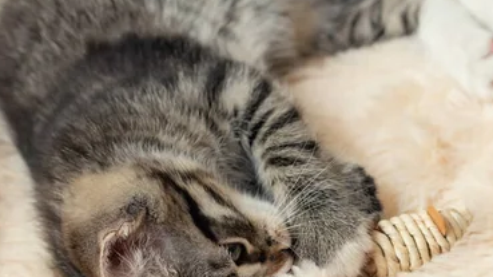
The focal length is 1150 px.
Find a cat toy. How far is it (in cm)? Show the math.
Pixel: (414, 240)
Endpoints: (368, 266), (468, 213)
Apparent size = √((468 - 368)² + (266 - 213)²) = 113 px
Physical size ≈ 4.0 cm
Distance = focal length · physical size / apparent size = 1150 · 4.0 / 113 = 40.7 cm
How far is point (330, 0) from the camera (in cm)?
54.6
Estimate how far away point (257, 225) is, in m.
0.41
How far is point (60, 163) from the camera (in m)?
0.43
